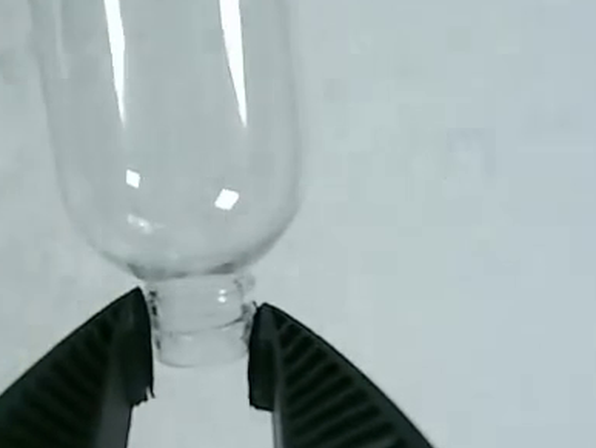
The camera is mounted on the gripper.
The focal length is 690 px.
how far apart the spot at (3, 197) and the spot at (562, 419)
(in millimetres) 255 mm.
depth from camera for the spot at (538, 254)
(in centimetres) 30.4 cm.
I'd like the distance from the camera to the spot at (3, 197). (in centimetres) 20.0 cm.
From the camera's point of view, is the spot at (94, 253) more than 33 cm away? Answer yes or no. No.
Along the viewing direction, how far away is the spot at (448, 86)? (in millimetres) 273 mm.
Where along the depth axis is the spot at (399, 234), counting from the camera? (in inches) 10.6 in.
